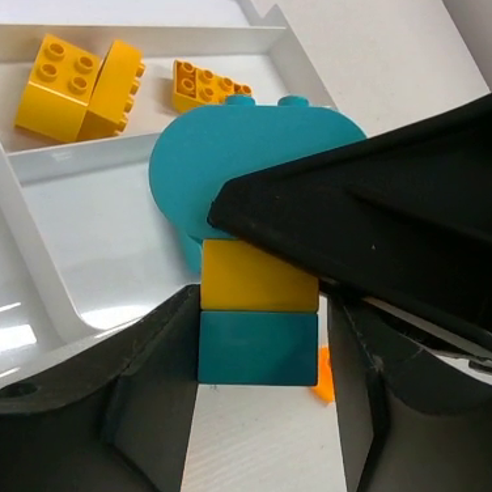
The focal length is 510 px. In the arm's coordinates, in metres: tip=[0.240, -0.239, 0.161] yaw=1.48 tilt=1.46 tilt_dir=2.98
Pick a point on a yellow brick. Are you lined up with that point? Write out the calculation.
Yellow brick: pixel (245, 279)
Going straight down, the gripper lands at: (273, 295)
Offset right in the picture ≈ -0.013 m
Offset up in the picture ≈ -0.001 m
Picture right, in the arm's axes = (cos(yaw), sin(yaw)) = (cos(1.48), sin(1.48)) = (0.091, 0.996)
Picture up, in the arm's axes = (-sin(yaw), cos(yaw)) = (-0.996, 0.091)
Move = offset right × picture right + offset up × picture up = -0.013 × (0.091, 0.996) + (-0.001) × (-0.996, 0.091) = (0.000, -0.013) m
Goal = tip + move = (0.240, -0.239) + (0.000, -0.013) = (0.240, -0.252) m
Distance to move = √(0.000² + (-0.013)²) = 0.013 m
Lined up (within 0.02 m)? 0.013 < 0.02, so yes
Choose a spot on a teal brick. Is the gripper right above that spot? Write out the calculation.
Teal brick: pixel (247, 347)
Going straight down, the gripper lands at: (273, 295)
Offset right in the picture ≈ -0.008 m
Offset up in the picture ≈ -0.018 m
Picture right, in the arm's axes = (cos(yaw), sin(yaw)) = (cos(1.48), sin(1.48)) = (0.091, 0.996)
Picture up, in the arm's axes = (-sin(yaw), cos(yaw)) = (-0.996, 0.091)
Move = offset right × picture right + offset up × picture up = -0.008 × (0.091, 0.996) + (-0.018) × (-0.996, 0.091) = (0.017, -0.010) m
Goal = tip + move = (0.240, -0.239) + (0.017, -0.010) = (0.257, -0.249) m
Distance to move = √(0.017² + (-0.010)²) = 0.01972 m
Lined up (within 0.02 m)? 0.01972 < 0.02, so yes
